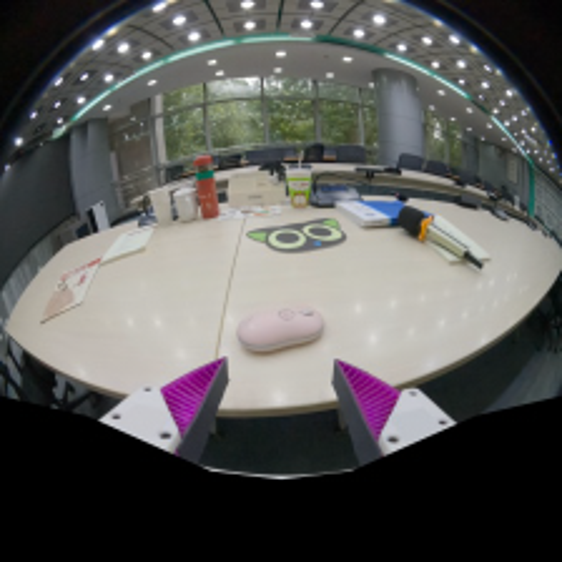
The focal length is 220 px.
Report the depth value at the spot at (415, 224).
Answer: ~46.8 cm
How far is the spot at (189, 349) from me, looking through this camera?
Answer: ~25.5 cm
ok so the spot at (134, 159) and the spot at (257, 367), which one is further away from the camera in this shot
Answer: The spot at (134, 159)
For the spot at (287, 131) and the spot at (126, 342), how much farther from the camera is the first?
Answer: ~420.9 cm
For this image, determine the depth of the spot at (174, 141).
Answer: ~411.4 cm
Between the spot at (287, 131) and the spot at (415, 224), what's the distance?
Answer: ~531.1 cm
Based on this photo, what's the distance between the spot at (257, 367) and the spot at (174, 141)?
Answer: ~585.3 cm
